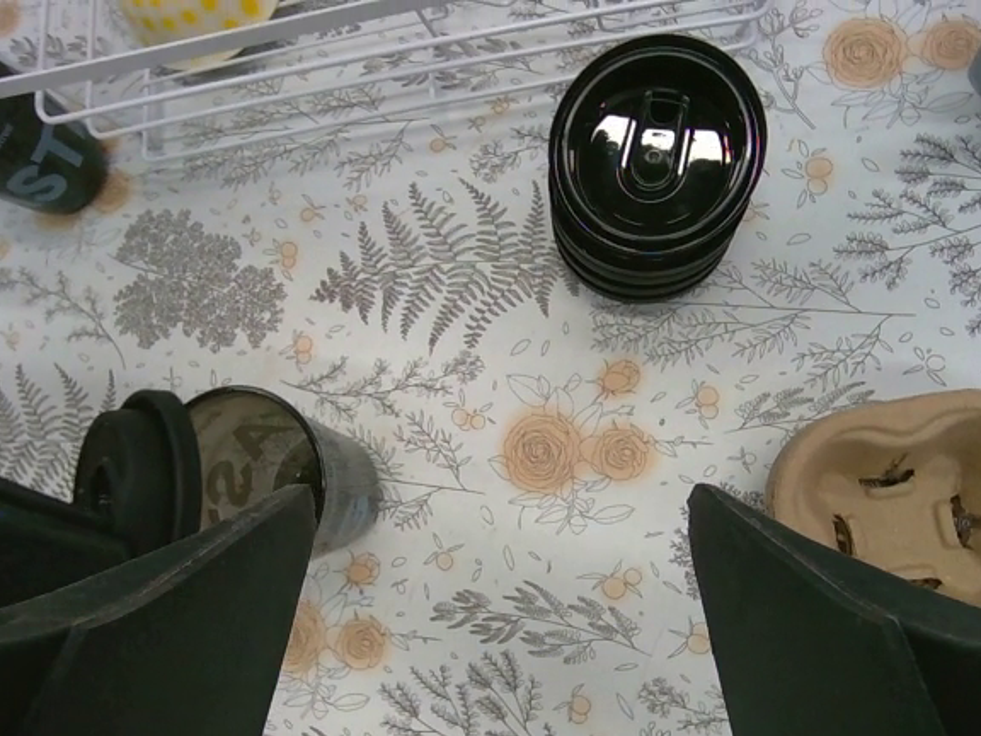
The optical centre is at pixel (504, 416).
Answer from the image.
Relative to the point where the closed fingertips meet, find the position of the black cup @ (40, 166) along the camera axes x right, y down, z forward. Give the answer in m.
(-0.272, -0.166, 0.240)
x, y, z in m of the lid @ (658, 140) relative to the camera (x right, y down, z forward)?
(0.067, -0.120, 0.291)
